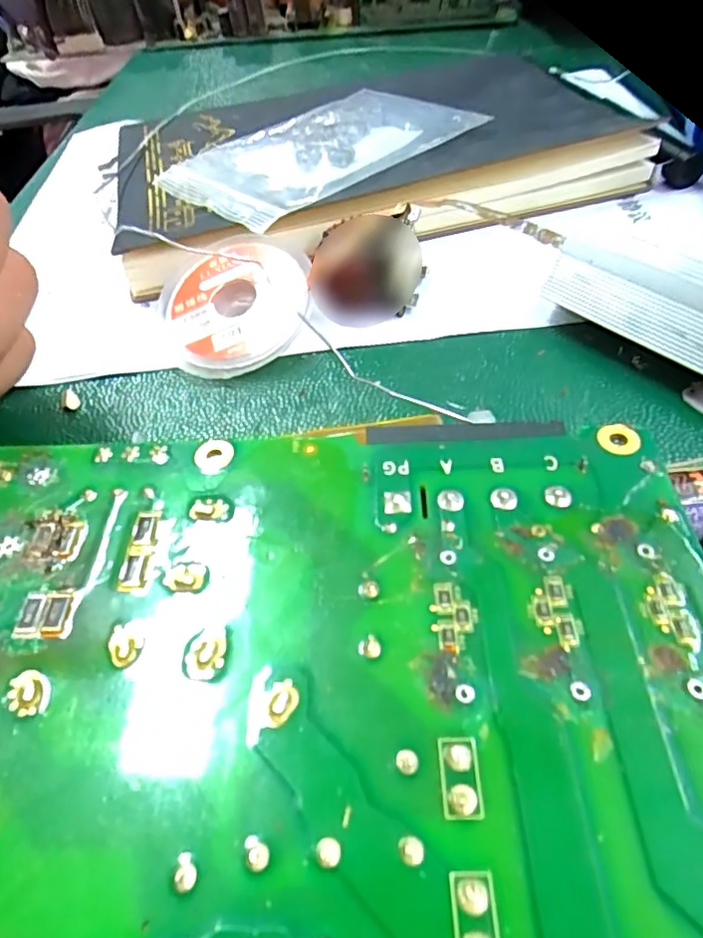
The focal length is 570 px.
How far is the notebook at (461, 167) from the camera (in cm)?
25.3
